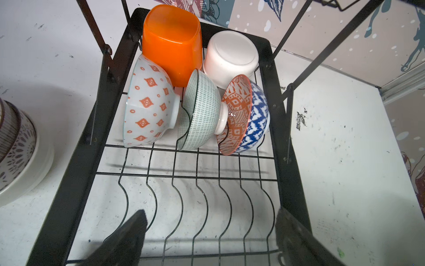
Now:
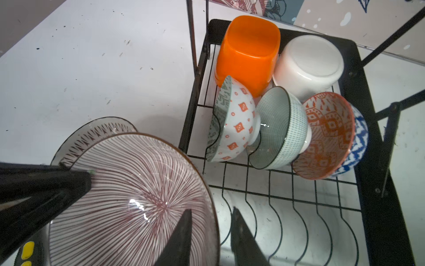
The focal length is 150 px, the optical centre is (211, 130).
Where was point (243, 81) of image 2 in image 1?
[166, 66]
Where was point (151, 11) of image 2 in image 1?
out of view
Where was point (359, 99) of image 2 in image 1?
[272, 86]
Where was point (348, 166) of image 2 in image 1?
[253, 135]
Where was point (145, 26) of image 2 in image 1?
[66, 11]
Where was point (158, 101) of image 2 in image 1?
[78, 91]
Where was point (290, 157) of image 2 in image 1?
[203, 131]
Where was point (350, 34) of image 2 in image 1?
[272, 39]
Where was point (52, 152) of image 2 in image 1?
out of view
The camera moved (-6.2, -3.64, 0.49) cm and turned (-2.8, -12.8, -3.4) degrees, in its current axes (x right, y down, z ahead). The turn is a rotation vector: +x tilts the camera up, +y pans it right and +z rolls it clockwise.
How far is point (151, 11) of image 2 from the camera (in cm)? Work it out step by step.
Same point in image 1: out of view, so can't triangulate
Depth by eye ~ 39.8 cm
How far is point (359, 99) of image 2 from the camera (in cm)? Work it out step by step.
Same point in image 1: (272, 86)
Lens distortion: small
Corrected for the turn = (272, 86) rotated by (2.8, 12.8, 3.4) degrees = (321, 77)
Disparity in x = 321 - 359 = -38 px
Pixels from centre = 321 - 211 = 110 px
Depth = (focal length * move right - pixels from centre * move ahead) / disparity = (150 * (-6.2) - 110 * 0.49) / (-38) = (-930 - 53.9) / (-38) = -983.9 / (-38) = 25.9 cm
